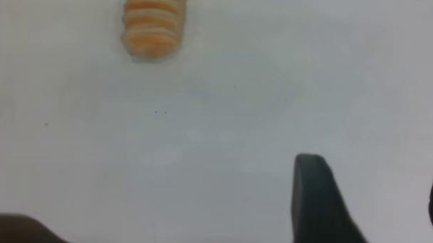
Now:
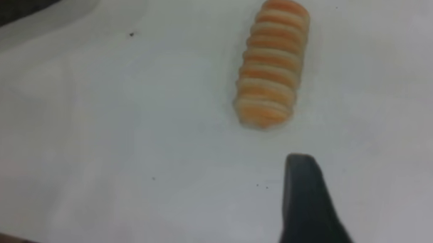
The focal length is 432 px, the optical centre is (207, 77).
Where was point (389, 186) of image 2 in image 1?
[276, 94]
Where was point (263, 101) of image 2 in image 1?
[151, 29]
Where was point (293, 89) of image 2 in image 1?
[178, 16]
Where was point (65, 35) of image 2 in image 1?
out of view
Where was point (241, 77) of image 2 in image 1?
[127, 11]
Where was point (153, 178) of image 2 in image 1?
[46, 124]
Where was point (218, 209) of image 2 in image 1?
[119, 142]
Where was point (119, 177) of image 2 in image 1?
[7, 128]
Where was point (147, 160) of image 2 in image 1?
[36, 107]
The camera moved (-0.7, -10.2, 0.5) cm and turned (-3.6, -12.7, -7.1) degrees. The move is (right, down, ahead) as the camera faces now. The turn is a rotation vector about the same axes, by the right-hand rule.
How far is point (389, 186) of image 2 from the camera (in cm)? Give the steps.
In image 1: (276, 94)
Lens distortion: small
With the camera's turn undone = (276, 94) rotated by (3.6, 12.7, 7.1) degrees = (378, 82)
Shift in y = 82 - 186 = -104 px
Pixels from centre = 82 - 77 = 5 px
Depth = (focal length * move down - pixels from centre * move ahead) / shift = (432 * (-10.2) - 5 * 0.5) / (-104) = (-4406.4 - 2.5) / (-104) = -4408.9 / (-104) = 42.4 cm
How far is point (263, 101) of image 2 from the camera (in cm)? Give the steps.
In image 1: (151, 29)
Lens distortion: small
With the camera's turn undone = (151, 29) rotated by (3.6, 12.7, 7.1) degrees = (255, 1)
Shift in y = 1 - 101 = -100 px
Pixels from centre = 1 - 77 = -76 px
Depth = (focal length * move down - pixels from centre * move ahead) / shift = (432 * (-10.2) - (-76) * 0.5) / (-100) = (-4406.4 - (-38)) / (-100) = -4368.4 / (-100) = 43.7 cm
